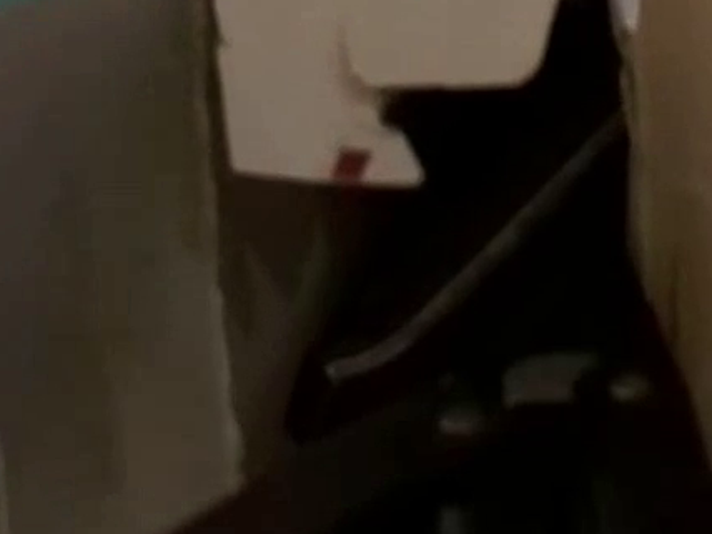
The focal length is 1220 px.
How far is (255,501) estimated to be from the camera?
0.358 ft

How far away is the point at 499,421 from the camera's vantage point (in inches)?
4.87

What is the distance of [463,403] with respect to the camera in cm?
12.3

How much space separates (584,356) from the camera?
142 millimetres
